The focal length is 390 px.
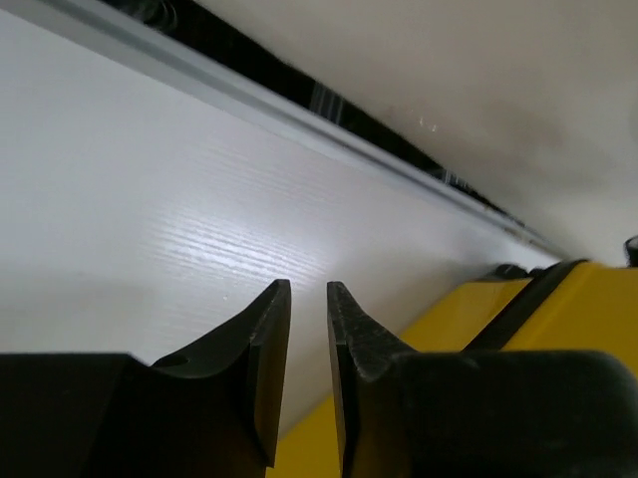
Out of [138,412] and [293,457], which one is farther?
[293,457]

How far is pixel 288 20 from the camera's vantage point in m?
0.239

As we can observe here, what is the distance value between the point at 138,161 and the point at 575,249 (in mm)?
608

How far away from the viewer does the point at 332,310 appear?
111 millimetres

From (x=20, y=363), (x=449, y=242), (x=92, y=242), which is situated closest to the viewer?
(x=20, y=363)

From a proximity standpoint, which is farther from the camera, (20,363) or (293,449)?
(293,449)

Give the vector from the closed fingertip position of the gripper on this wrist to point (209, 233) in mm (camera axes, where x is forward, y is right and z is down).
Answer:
(118, -71, -24)

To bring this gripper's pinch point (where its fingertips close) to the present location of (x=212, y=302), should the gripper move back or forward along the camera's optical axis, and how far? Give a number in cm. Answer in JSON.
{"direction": "forward", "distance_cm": 11.7}

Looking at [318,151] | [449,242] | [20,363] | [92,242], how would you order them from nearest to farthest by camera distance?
[20,363] < [92,242] < [318,151] < [449,242]

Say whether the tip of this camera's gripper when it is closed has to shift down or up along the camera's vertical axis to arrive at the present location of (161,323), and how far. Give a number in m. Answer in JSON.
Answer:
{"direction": "down", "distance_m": 0.034}

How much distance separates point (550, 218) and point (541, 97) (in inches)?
10.79

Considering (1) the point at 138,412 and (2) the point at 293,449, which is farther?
(2) the point at 293,449

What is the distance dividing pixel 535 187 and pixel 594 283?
175mm

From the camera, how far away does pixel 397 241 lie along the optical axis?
1.224ft

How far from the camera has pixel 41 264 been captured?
21.4cm

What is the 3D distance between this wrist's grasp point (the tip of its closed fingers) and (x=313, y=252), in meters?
0.166

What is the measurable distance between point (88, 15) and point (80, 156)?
3.33 inches

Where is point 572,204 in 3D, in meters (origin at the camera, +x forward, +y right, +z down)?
(0.438, 0.284, -0.045)

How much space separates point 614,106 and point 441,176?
0.565 ft

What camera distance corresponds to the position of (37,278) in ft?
0.697

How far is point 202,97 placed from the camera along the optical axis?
0.266 m

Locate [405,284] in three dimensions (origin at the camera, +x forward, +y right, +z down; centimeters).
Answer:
(37.7, 8.1, 3.8)

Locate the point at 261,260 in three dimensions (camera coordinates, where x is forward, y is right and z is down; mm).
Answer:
(289, -44, 12)

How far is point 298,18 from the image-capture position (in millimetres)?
236

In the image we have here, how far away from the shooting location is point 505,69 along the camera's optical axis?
245mm

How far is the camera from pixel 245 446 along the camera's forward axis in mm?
79

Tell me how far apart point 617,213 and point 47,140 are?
0.533 m
